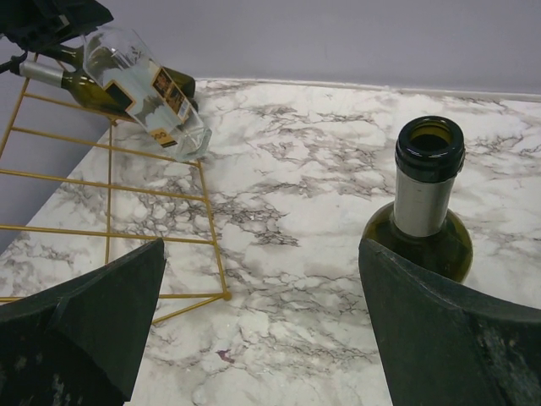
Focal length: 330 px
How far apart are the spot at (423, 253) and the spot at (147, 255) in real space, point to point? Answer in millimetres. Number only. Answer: 159
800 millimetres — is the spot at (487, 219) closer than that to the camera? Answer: yes
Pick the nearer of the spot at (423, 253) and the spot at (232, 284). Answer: spot at (423, 253)
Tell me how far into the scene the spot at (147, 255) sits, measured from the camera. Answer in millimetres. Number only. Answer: 132
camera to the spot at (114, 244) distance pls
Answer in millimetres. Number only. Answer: 560
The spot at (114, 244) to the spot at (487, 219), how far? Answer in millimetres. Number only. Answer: 560
